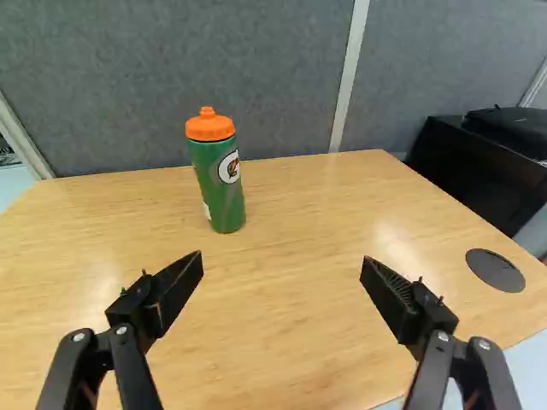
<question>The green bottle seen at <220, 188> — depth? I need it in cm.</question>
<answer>Roughly 33.1 centimetres</answer>
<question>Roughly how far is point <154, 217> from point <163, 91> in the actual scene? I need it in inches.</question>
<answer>Roughly 12.5 inches</answer>
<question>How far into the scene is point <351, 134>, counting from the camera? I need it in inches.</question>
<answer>Roughly 27.7 inches</answer>
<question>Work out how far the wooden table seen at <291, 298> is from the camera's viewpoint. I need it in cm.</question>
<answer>Roughly 30.4 centimetres</answer>
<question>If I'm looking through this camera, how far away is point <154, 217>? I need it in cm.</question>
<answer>Roughly 43.1 centimetres</answer>
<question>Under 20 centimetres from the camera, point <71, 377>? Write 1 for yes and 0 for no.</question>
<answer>1</answer>
